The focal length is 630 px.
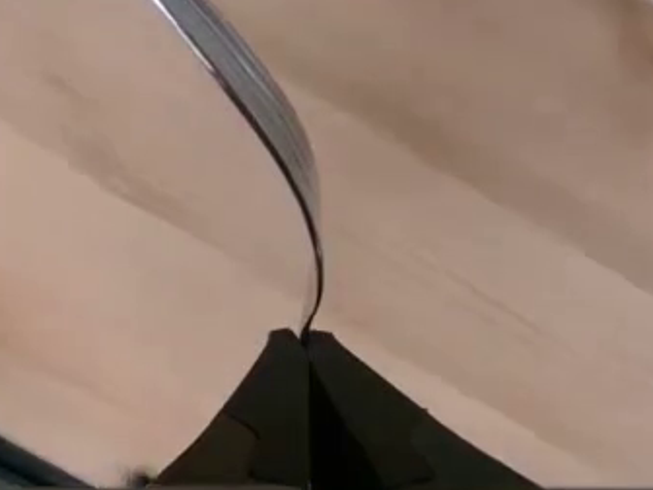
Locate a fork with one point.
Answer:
(255, 100)

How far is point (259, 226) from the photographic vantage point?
0.485ft

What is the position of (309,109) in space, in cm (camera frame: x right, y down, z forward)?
(-0.4, -2.8, 13.4)

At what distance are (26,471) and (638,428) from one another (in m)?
0.180

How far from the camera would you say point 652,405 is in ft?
0.520

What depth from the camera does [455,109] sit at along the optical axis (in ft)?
0.431

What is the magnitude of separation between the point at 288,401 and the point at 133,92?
8.7 centimetres

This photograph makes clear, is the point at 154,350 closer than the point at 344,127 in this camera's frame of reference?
No

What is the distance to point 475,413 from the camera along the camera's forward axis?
166 mm

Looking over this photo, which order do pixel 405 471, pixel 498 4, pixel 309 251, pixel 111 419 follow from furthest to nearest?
1. pixel 111 419
2. pixel 309 251
3. pixel 498 4
4. pixel 405 471

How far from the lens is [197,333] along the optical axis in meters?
0.164

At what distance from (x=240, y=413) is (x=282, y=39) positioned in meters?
0.082

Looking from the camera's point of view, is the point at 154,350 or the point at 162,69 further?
the point at 154,350

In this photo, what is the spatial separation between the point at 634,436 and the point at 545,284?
4.9 cm

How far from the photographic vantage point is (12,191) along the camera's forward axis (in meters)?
0.151

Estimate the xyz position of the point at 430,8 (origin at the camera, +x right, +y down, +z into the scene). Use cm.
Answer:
(1.9, -4.5, 12.3)

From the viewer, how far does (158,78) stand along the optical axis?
134 millimetres

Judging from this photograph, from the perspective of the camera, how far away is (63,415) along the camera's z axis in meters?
0.184
